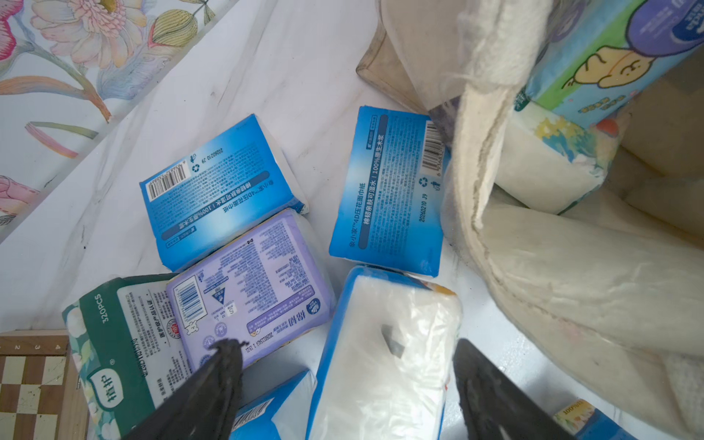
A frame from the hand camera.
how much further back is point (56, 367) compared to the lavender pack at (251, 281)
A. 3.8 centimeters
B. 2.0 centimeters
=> A
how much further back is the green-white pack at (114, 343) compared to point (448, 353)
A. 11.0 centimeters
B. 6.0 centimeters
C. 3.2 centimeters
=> B
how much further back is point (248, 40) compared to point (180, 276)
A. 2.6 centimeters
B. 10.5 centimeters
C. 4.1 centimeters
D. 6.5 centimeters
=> B
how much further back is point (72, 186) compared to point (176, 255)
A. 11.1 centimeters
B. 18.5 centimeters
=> A
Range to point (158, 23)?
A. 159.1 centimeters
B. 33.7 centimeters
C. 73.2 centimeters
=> B
